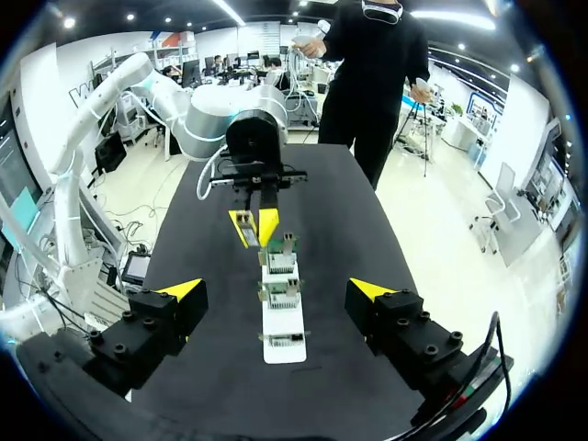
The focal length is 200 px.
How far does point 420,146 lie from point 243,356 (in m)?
3.599

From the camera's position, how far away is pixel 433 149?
7.382ft

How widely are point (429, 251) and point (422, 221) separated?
13.34 inches

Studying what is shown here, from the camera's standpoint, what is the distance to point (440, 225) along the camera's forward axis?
1.506 m

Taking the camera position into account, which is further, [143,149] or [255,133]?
[143,149]

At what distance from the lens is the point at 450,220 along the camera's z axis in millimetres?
1550

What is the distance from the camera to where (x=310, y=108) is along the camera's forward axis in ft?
7.467

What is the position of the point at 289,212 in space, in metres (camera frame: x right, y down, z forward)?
(0.018, -0.006, 0.536)

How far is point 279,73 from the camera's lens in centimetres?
222.8

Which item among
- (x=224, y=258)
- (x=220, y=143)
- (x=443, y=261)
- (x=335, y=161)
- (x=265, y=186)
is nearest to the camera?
(x=265, y=186)

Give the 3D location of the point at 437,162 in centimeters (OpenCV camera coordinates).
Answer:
(253.3, -86.8, 235.5)

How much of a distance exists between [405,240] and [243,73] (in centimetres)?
258.1

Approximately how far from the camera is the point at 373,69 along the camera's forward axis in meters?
0.620

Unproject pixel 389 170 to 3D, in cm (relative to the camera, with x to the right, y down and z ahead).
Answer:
(128.1, -54.1, 206.7)

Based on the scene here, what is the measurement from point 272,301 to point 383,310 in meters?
0.272

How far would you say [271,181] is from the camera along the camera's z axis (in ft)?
0.820

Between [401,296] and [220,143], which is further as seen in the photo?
[220,143]

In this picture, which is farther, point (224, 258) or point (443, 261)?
point (443, 261)

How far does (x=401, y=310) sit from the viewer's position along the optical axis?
0.066 m

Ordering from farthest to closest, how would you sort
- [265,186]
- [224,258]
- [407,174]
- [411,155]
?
1. [411,155]
2. [407,174]
3. [224,258]
4. [265,186]

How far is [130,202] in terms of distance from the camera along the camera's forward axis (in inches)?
65.92

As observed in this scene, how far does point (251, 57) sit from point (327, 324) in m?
5.530

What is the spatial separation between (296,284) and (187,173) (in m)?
0.619
